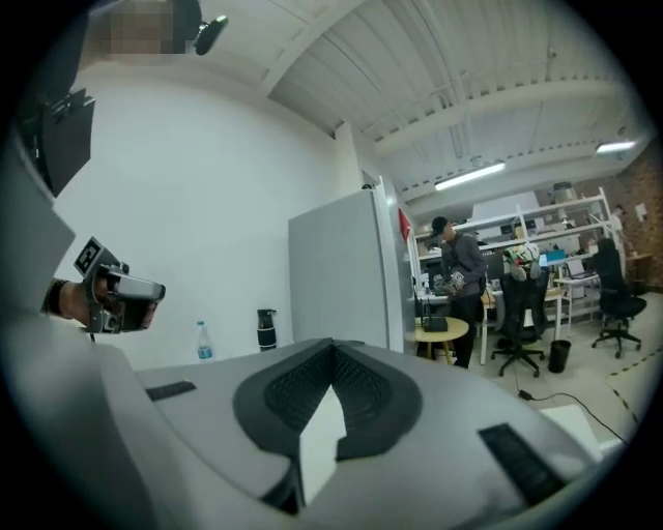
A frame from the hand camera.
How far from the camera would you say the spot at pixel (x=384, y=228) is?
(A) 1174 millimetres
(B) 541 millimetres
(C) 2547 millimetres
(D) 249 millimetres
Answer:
(B)
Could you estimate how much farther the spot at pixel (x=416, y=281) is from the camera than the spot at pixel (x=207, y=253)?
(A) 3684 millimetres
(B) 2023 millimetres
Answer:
(B)
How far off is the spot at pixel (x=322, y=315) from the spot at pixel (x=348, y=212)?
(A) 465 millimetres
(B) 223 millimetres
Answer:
(A)
